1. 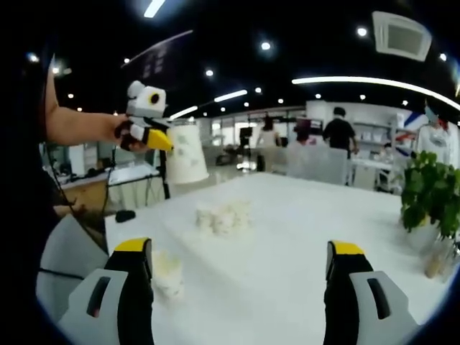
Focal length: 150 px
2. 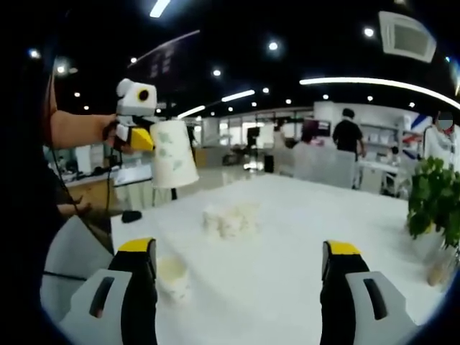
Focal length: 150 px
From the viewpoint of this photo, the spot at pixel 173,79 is 563 millimeters away.
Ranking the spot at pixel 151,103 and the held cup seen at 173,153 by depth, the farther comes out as the spot at pixel 151,103.
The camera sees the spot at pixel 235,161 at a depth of 5519 millimeters.
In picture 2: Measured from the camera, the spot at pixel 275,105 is 5182 millimeters away.
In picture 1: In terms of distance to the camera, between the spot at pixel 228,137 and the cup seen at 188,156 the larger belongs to the spot at pixel 228,137.
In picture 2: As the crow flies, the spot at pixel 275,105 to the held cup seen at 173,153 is 5827 millimeters.
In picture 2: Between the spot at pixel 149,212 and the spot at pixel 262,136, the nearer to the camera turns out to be the spot at pixel 149,212.
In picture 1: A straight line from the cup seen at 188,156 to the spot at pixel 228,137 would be 5469 millimeters long.
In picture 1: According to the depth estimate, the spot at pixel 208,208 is 461 millimeters from the camera.
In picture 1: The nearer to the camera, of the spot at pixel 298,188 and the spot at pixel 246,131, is the spot at pixel 298,188.
